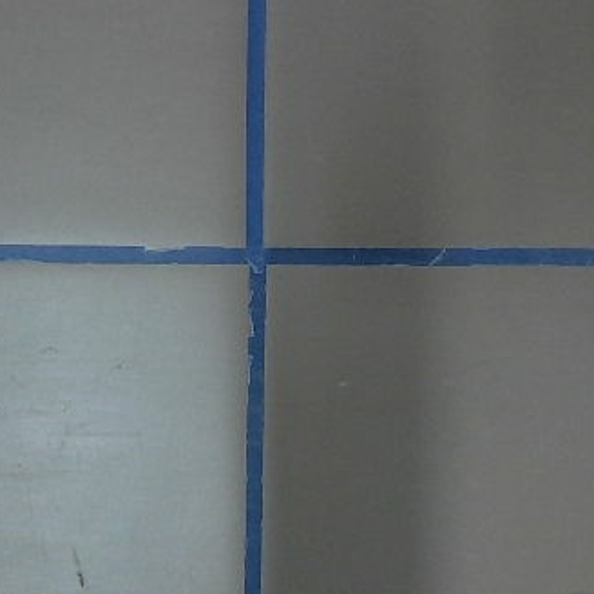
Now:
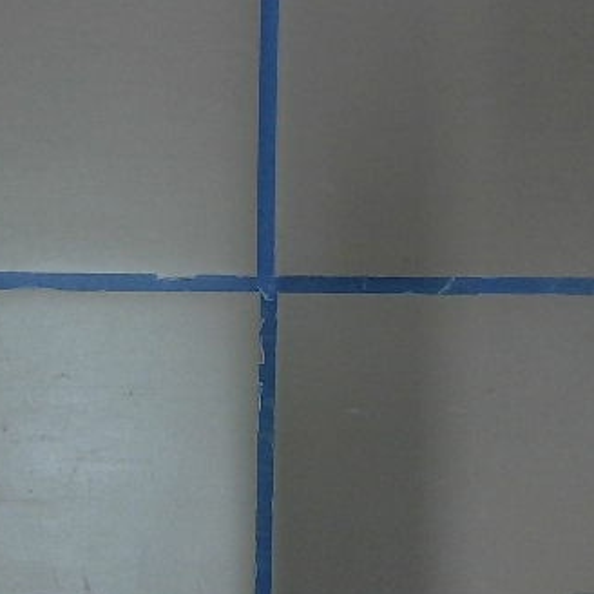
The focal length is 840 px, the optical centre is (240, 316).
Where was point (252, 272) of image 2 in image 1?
[241, 244]
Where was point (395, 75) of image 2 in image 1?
[386, 42]
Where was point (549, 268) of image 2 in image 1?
[542, 239]
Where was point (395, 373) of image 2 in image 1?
[386, 346]
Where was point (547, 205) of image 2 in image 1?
[540, 175]
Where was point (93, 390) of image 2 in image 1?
[81, 363]
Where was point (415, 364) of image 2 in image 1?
[406, 337]
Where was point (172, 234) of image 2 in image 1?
[160, 205]
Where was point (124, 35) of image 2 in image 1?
[109, 1]
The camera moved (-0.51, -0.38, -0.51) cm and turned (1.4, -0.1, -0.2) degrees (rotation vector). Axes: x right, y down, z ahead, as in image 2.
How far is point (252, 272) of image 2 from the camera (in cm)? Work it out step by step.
Same point in image 1: (241, 244)
Lens distortion: small
Corrected for the turn = (241, 244) rotated by (-1.4, 0.1, 0.2) degrees = (243, 265)
Shift in x = 243 − 252 = -9 px, too small to triangulate
Estimated depth ≈ 48.1 cm
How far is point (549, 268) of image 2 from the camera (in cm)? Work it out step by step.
Same point in image 1: (542, 239)
Lens distortion: small
Corrected for the turn = (542, 239) rotated by (-1.4, 0.1, 0.2) degrees = (543, 261)
Shift in y = 261 − 268 = -7 px, too small to triangulate
Estimated depth ≈ 48.4 cm
